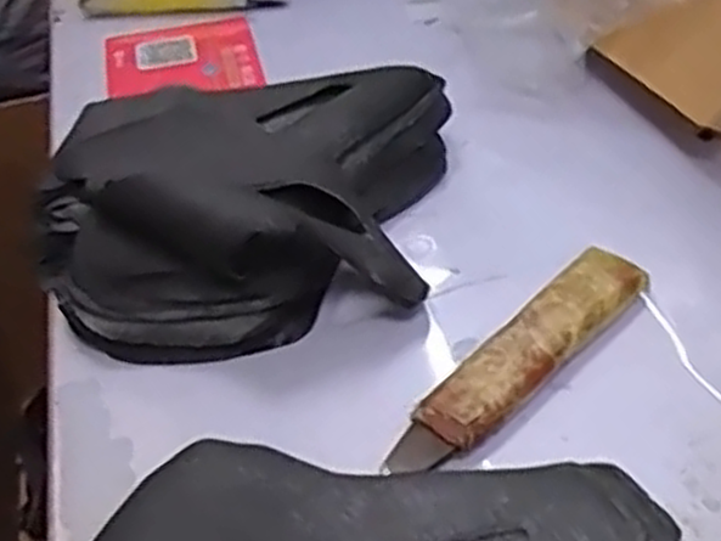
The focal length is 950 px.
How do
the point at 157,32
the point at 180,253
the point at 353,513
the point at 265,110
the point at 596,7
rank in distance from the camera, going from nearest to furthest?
the point at 353,513, the point at 180,253, the point at 265,110, the point at 596,7, the point at 157,32

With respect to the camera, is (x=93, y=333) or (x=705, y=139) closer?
(x=93, y=333)

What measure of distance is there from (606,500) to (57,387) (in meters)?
0.288

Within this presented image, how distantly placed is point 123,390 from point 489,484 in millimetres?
199

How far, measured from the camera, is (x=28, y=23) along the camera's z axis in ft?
4.368

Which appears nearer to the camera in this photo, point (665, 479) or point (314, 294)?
point (665, 479)

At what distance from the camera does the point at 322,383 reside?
511 millimetres

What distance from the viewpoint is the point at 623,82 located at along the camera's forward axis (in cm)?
66.3

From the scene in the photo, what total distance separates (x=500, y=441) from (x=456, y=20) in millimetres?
429

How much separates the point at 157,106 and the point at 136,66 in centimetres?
14.9

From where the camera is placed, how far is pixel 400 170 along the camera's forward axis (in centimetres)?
59.7

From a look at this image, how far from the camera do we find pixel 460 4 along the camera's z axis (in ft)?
2.603

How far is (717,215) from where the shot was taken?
609 mm

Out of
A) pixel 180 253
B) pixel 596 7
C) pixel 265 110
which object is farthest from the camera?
pixel 596 7

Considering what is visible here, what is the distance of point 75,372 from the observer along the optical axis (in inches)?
20.39

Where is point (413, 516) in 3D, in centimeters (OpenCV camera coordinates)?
(2.3, 10.4, 41.1)

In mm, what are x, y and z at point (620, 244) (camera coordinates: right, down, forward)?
(164, -16, 602)

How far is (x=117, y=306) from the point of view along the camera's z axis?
508 mm

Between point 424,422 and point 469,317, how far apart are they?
8.6 centimetres

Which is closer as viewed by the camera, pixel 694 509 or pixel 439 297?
pixel 694 509

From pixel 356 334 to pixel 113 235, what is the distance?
146 mm

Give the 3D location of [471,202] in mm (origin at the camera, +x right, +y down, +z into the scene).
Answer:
(72, -45, 621)

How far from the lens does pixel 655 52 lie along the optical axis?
641 mm
